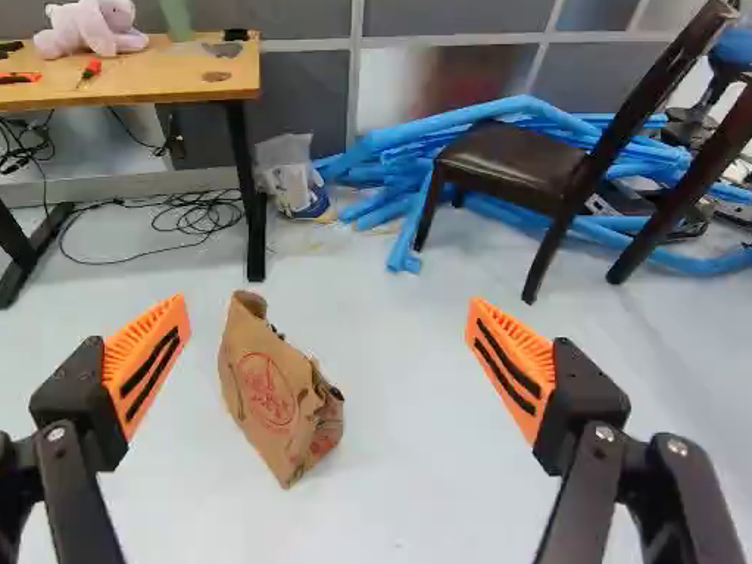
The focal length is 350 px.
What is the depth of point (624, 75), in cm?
168.8
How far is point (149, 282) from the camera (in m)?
1.306
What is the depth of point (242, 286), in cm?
129.3
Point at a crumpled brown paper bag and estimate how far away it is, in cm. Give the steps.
Location: (267, 388)
Endpoints: (224, 330), (324, 455)
Span in the image = √((324 - 224)² + (455 - 330)²) = 160 px
Physical span ≈ 38.5 cm
Depth = focal length × physical span / span in the image = 350 × 38.5 / 160 = 84.2 cm
